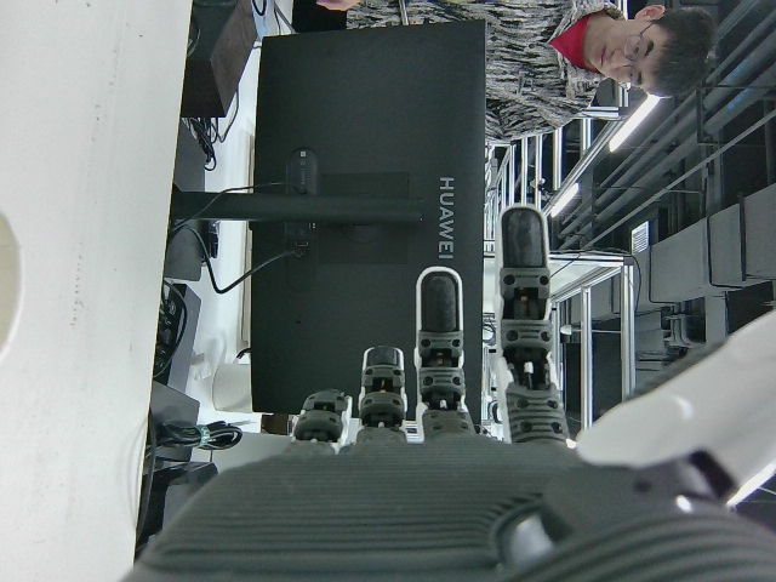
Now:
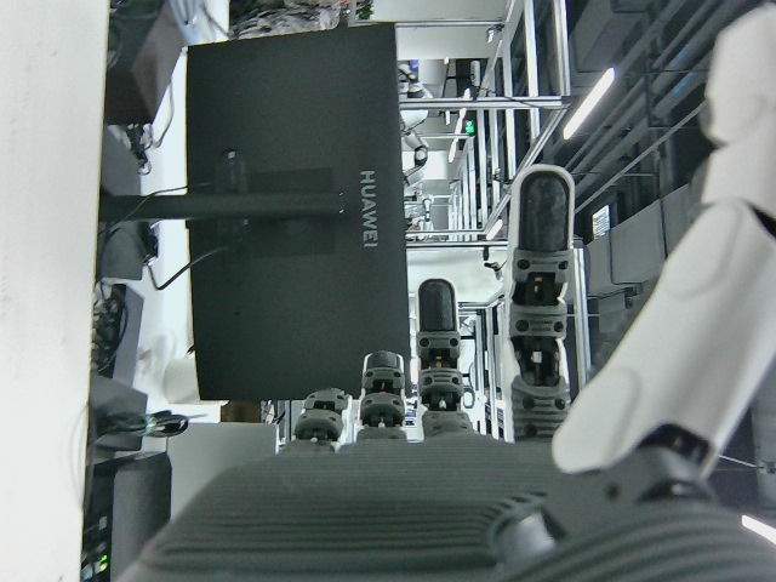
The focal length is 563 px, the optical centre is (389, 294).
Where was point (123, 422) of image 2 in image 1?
[178, 433]
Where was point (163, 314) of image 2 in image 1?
[217, 316]
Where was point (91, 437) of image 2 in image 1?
[150, 451]
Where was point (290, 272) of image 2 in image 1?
[358, 281]
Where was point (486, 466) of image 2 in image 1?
on the gripper
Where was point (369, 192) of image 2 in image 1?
[447, 200]
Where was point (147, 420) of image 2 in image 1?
[202, 431]
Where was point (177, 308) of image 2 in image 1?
[230, 309]
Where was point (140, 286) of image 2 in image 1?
[198, 287]
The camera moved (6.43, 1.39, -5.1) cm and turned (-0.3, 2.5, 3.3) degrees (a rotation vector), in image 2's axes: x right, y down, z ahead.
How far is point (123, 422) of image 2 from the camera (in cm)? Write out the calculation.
In image 1: (178, 433)
Lens distortion: small
Without the rotation = (178, 433) rotated by (0.3, -2.5, -3.3) degrees = (158, 445)
Shift in x = 158 − 123 = 35 px
Pixels from centre = 158 − 389 = -231 px
Depth = (focal length × move right − pixels from centre × move ahead) / shift = (563 × 6.43 − (-231) × (-5.1)) / 35 = (3620.09 − 1178.1) / 35 = 2441.99 / 35 = 69.8 cm
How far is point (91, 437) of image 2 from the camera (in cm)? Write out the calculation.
In image 1: (150, 451)
Lens distortion: small
Without the rotation = (150, 451) rotated by (0.3, -2.5, -3.3) degrees = (130, 465)
Shift in x = 130 − 91 = 39 px
Pixels from centre = 130 − 389 = -259 px
Depth = (focal length × move right − pixels from centre × move ahead) / shift = (563 × 6.43 − (-259) × (-5.1)) / 39 = (3620.09 − 1320.9) / 39 = 2299.19 / 39 = 59.0 cm
